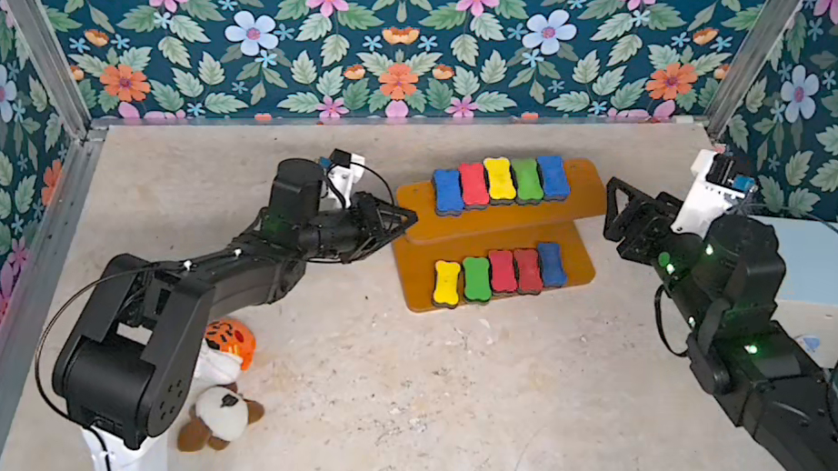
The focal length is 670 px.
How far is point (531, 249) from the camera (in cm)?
102.2
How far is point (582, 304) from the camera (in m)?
1.005
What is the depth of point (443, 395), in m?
0.908
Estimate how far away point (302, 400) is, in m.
0.904
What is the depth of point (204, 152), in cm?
119.6
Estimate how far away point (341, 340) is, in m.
0.958
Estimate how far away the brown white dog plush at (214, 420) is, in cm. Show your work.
Actual size ≈ 9.9 cm
Opposite edges: (185, 449), (242, 392)
Size in the image = sqrt((242 - 185)^2 + (449 - 392)^2) = 81 px
Distance from the camera = focal length * actual size / size in the image = 670 * 9.9 / 81 = 81.9 cm
